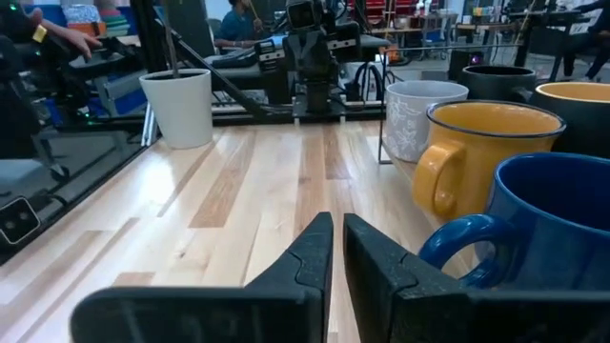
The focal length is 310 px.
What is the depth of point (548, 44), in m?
4.39
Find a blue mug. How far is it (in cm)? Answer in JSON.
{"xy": [543, 224], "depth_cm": 17.0}
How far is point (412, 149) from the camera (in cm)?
41.3
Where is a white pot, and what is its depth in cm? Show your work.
Position in the image: (178, 96)
Opposite edges: (175, 79), (181, 148)
Size in the image = √((181 - 175)² + (148 - 79)²) = 69 px
Real size ≈ 14.4 cm
Distance from the camera = focal length · real size / size in the image = 310 · 14.4 / 69 = 64.7 cm
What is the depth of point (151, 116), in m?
0.72
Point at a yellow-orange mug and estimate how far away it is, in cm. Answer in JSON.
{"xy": [462, 156], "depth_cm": 26.7}
